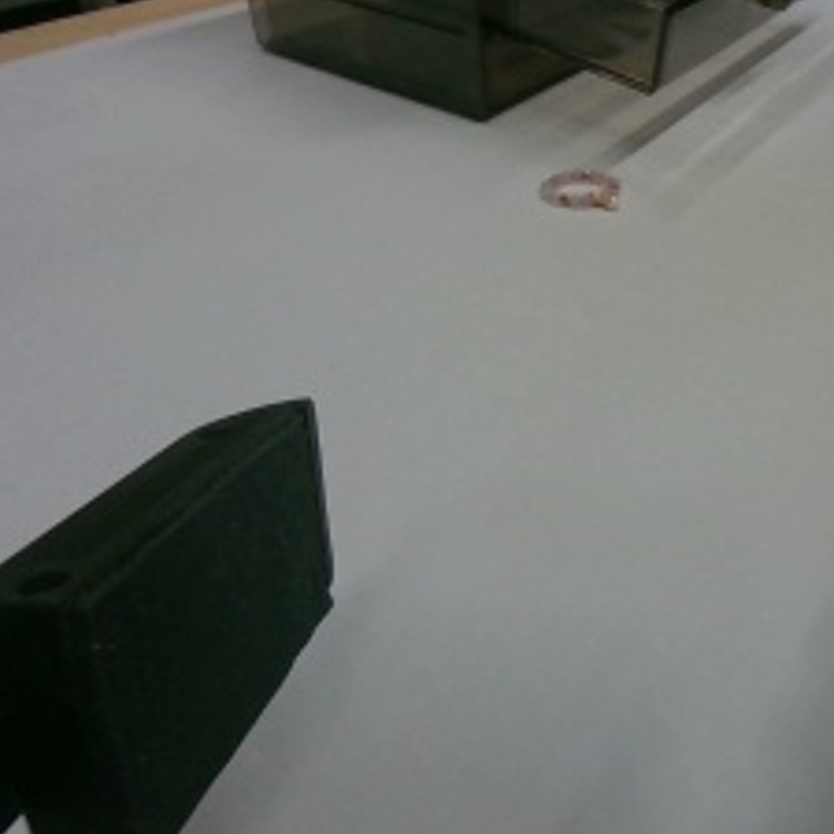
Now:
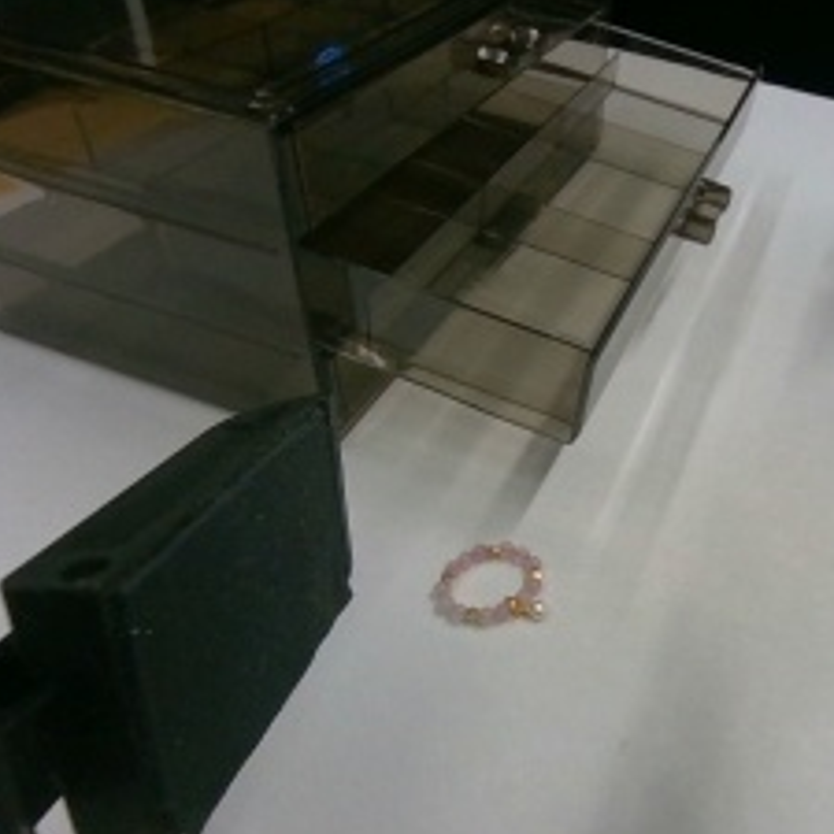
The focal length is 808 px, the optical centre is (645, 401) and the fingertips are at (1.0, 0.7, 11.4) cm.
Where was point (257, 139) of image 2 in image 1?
out of view
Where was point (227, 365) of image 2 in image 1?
[417, 65]
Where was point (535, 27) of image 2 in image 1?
out of view
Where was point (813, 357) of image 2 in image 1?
out of view
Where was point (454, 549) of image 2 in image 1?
[558, 169]
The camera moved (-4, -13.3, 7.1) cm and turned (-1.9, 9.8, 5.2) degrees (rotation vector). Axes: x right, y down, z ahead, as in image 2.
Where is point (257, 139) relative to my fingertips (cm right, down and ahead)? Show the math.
In image 1: out of view, so can't triangulate
Depth by eye: about 18.0 cm
Right of the camera = (x - centre x) * depth / focal length = (257 - 645) * 18.0 / 808 = -8.6 cm
Down from the camera = (y - centre y) * depth / focal length = (139 - 401) * 18.0 / 808 = -5.8 cm
From the fingertips = (right, down, depth) - fingertips = (-8.6, -5.8, 18.0) - (1.0, 0.7, 11.4) = (-9.6, -6.5, 6.6) cm
If I closed now, would that point be between the fingertips? no
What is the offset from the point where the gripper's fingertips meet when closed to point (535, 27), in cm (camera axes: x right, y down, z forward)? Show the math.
In image 1: out of view, so can't triangulate
Depth by eye: about 28.9 cm
Right of the camera = (x - centre x) * depth / focal length = (535 - 645) * 28.9 / 808 = -3.9 cm
Down from the camera = (y - centre y) * depth / focal length = (27 - 401) * 28.9 / 808 = -13.4 cm
From the fingertips = (right, down, depth) - fingertips = (-3.9, -13.4, 28.9) - (1.0, 0.7, 11.4) = (-4.9, -14.1, 17.5) cm
If I closed now, would that point be between the fingertips? no
